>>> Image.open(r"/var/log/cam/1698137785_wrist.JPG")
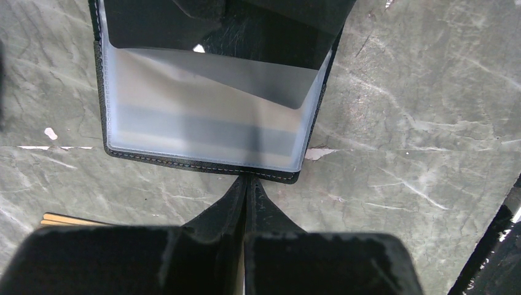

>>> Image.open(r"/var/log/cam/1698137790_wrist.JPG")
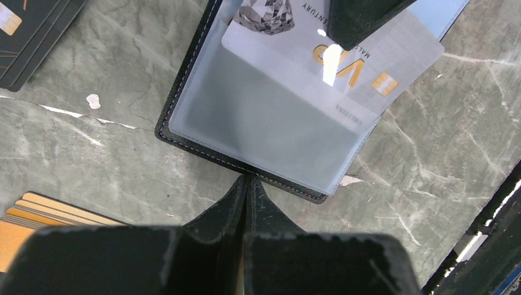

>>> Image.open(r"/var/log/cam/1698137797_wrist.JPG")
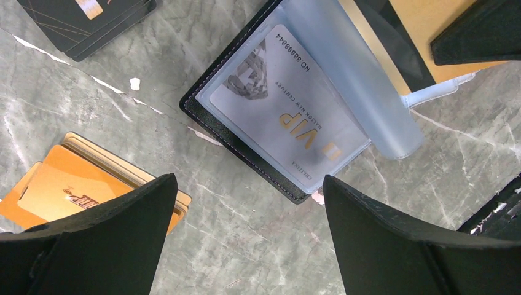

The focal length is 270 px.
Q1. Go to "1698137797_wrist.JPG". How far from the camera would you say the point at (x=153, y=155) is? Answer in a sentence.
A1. The camera is separated from the point at (x=153, y=155) by 168 mm.

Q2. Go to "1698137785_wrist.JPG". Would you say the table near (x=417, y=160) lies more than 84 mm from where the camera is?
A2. Yes.

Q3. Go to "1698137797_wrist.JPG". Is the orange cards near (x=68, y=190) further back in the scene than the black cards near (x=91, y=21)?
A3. Yes.

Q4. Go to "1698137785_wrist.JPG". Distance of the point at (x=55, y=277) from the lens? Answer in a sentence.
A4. In camera coordinates, the point at (x=55, y=277) has a depth of 30 mm.

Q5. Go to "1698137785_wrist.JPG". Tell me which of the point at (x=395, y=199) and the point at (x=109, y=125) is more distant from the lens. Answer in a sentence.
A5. Looking at the point at (x=395, y=199) and the point at (x=109, y=125), the one further back is the point at (x=395, y=199).

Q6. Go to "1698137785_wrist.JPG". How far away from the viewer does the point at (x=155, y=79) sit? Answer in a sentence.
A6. Along the camera's viewing axis, the point at (x=155, y=79) is 117 mm out.

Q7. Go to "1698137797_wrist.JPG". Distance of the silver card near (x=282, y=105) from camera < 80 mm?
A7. No.

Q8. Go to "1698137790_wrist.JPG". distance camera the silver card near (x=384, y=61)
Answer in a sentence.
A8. From where the picture was taken, the silver card near (x=384, y=61) is about 120 mm away.

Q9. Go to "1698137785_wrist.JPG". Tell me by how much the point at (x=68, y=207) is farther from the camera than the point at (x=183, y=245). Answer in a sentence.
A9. The extra depth of the point at (x=68, y=207) over the point at (x=183, y=245) is 130 mm.

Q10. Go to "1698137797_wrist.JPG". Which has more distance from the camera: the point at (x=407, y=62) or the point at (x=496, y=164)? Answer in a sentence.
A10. Of the two, the point at (x=496, y=164) and the point at (x=407, y=62), the farther is the point at (x=496, y=164).

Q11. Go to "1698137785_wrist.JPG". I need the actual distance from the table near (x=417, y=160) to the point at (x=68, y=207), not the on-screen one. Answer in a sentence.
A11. The Euclidean distance from the table near (x=417, y=160) to the point at (x=68, y=207) measures 211 mm.

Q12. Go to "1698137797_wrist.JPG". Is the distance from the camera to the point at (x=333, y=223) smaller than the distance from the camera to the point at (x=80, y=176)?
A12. Yes.

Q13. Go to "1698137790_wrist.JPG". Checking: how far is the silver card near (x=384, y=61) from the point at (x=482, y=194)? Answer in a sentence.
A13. The real-world distance between the silver card near (x=384, y=61) and the point at (x=482, y=194) is approximately 136 mm.

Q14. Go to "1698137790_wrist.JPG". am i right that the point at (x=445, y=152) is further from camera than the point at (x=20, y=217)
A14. Yes.

